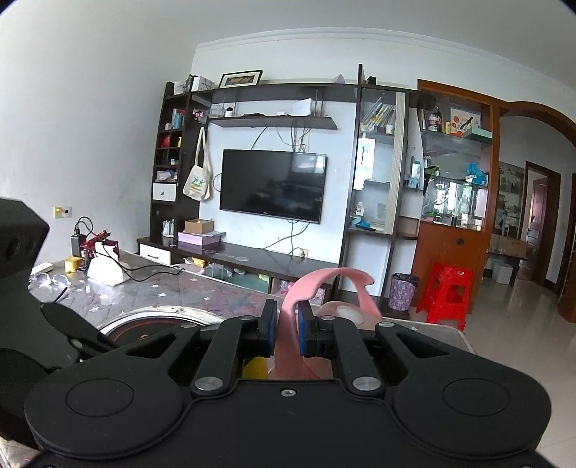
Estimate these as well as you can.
Question: Camera distance of the red stool in centimetres? If it isn't there, say 'none'.
Answer: It's roughly 192 cm from the lens.

Question: Report the depth value at the white box at pixel column 104, row 268. In centimetres, please. If it isn't there, say 'none'.
Answer: 60 cm or so.

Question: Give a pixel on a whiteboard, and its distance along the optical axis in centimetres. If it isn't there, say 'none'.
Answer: none

